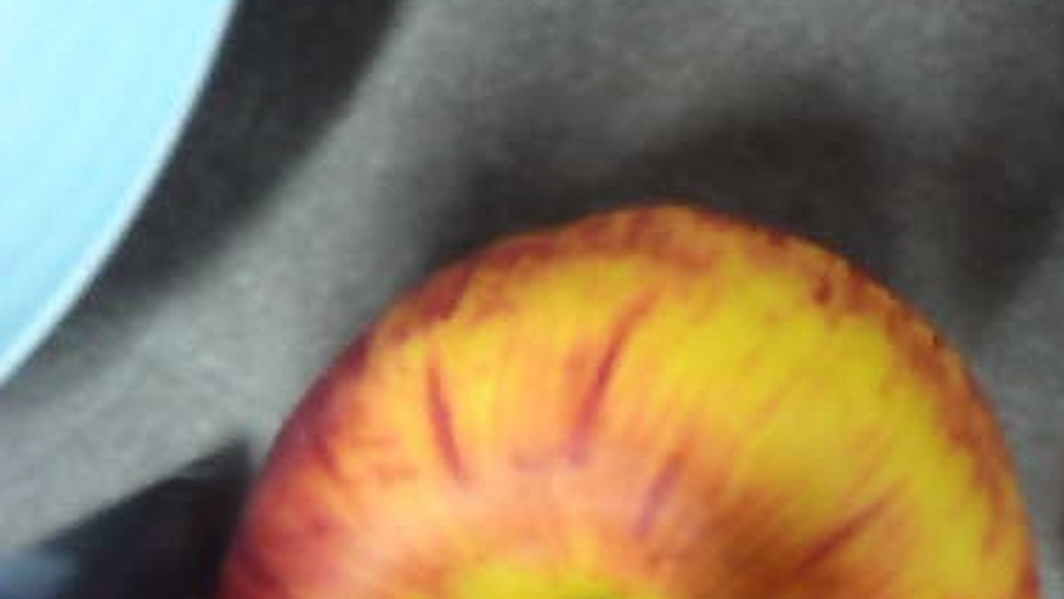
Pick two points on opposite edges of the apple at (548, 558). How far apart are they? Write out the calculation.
Physical span ≈ 6.1 cm
Opposite edges: (230, 558), (1031, 558)
Apparent span = 1031 - 230 = 801 px
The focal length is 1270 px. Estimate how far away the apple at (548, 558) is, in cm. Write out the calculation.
Distance from the camera = focal length * physical span / apparent span = 1270 * 6.1 / 801 = 9.7 cm
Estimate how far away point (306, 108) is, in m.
0.149
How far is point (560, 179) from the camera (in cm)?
15.0
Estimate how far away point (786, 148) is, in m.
0.149
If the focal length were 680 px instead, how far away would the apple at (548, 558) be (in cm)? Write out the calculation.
Distance from the camera = focal length * physical span / apparent span = 680 * 6.1 / 801 = 5.2 cm
